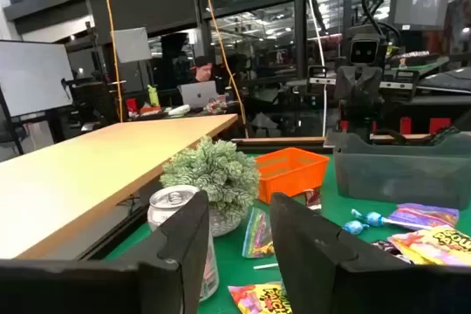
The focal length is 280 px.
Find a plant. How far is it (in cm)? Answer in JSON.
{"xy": [212, 167], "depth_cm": 39.2}
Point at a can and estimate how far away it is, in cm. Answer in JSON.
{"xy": [171, 197], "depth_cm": 30.3}
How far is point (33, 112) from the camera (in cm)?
317.3
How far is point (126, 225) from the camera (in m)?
0.48
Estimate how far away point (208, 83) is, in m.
2.42
